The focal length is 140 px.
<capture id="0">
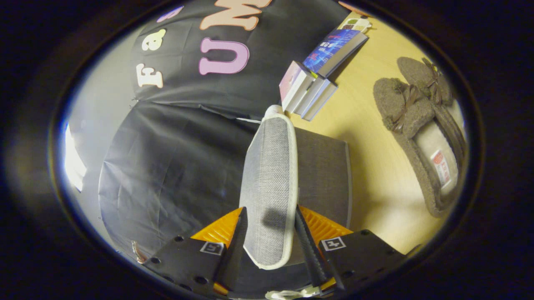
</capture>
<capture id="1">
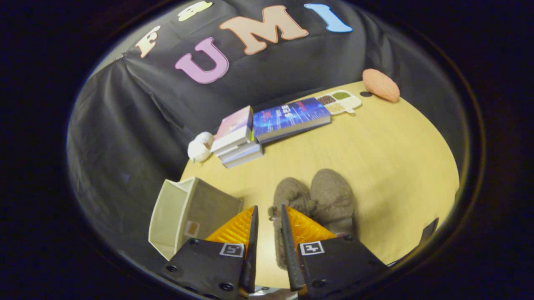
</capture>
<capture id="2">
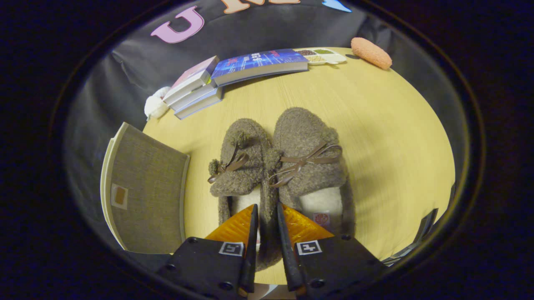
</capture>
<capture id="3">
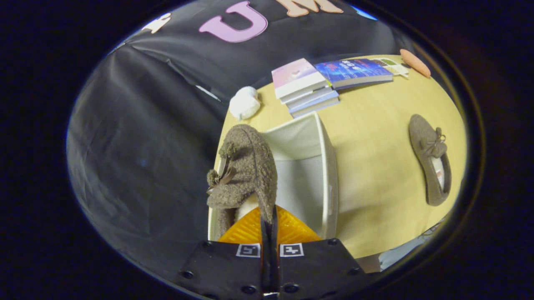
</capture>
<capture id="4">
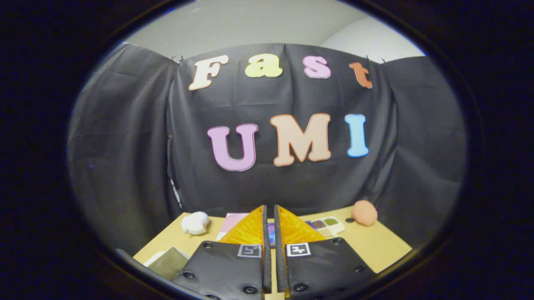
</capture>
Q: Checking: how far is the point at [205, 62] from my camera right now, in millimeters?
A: approximately 685 mm
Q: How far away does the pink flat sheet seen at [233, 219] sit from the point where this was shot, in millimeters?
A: approximately 562 mm
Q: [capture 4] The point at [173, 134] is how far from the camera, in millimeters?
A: approximately 753 mm
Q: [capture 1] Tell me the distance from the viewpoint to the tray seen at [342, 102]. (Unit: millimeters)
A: approximately 431 mm
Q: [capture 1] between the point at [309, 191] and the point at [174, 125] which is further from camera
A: the point at [174, 125]
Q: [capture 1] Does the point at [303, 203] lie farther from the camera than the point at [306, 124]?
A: no
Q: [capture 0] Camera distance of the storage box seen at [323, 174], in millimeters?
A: approximately 202 mm
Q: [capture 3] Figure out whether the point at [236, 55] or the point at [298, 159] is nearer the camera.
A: the point at [298, 159]
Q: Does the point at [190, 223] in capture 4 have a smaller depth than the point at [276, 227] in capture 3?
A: no
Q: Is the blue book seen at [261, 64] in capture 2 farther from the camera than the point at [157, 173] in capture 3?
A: no
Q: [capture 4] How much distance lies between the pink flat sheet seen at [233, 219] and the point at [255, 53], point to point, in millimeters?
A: approximately 1155 mm
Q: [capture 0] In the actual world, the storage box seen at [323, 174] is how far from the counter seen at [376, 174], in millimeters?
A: approximately 101 mm
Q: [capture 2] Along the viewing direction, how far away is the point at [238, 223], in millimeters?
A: approximately 102 mm
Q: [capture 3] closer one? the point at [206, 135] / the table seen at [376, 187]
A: the table seen at [376, 187]
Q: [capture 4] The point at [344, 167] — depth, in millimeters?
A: approximately 773 mm
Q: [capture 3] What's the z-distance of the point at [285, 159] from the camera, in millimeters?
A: approximately 358 mm
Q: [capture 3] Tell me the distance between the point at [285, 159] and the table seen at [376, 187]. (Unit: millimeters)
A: approximately 241 mm
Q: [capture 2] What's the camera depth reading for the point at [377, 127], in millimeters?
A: approximately 188 mm
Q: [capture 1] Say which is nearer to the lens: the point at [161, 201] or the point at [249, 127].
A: the point at [161, 201]
